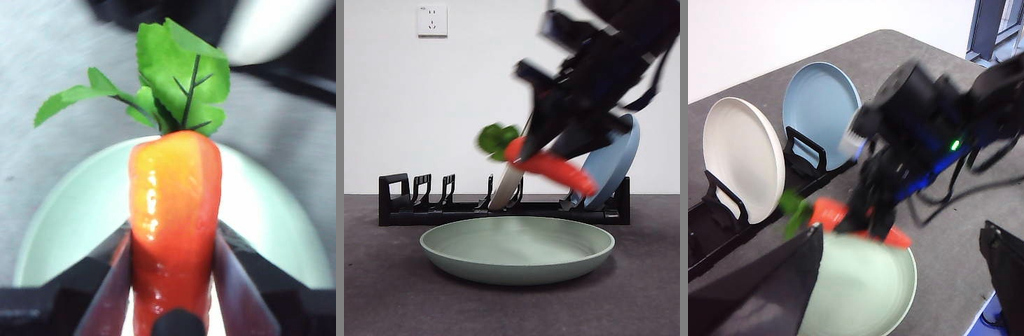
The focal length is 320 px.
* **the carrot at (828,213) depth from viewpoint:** 37.0 centimeters
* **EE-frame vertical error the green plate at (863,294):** Down: 26.3 centimeters
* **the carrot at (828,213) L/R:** Left
